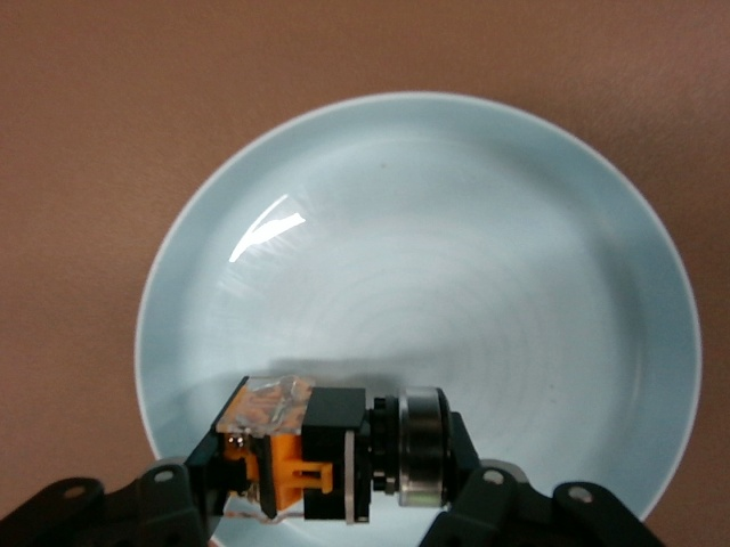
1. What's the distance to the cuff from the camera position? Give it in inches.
not in view
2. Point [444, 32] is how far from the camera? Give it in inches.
about 5.7 in
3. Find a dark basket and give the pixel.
dark basket not found
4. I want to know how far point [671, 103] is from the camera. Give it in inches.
about 5.8 in
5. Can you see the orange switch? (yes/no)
yes
